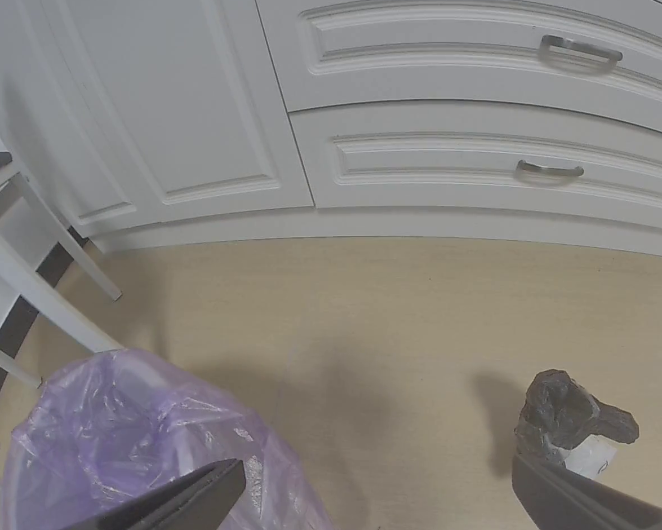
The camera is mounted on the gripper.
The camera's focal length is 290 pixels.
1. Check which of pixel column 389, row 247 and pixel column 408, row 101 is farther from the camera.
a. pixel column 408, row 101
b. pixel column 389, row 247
b. pixel column 389, row 247
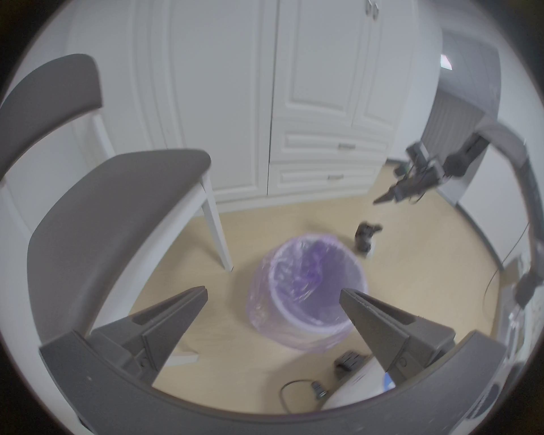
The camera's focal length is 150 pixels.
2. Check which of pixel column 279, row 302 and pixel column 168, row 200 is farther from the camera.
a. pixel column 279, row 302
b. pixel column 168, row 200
a. pixel column 279, row 302
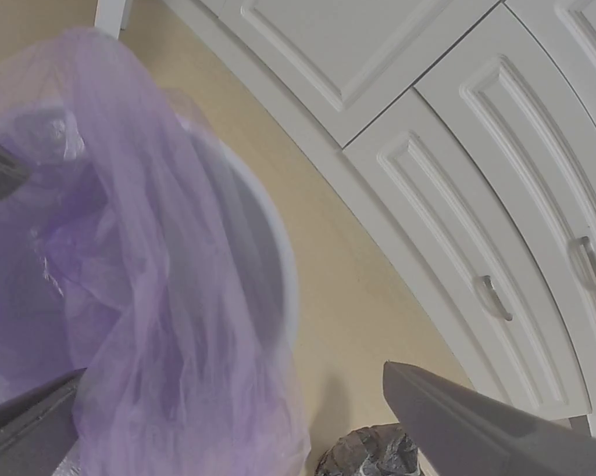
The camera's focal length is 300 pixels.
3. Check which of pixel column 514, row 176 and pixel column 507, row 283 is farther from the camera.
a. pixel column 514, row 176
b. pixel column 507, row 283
b. pixel column 507, row 283
